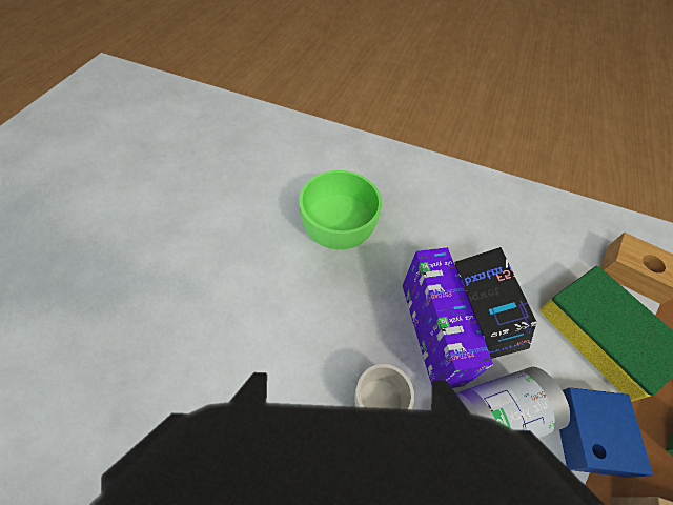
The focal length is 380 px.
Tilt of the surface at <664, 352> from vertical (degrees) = 90
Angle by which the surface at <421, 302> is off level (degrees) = 90
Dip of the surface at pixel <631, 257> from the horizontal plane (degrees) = 0
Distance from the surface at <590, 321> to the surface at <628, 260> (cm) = 10
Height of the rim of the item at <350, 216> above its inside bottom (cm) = 4
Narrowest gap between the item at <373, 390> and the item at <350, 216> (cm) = 14
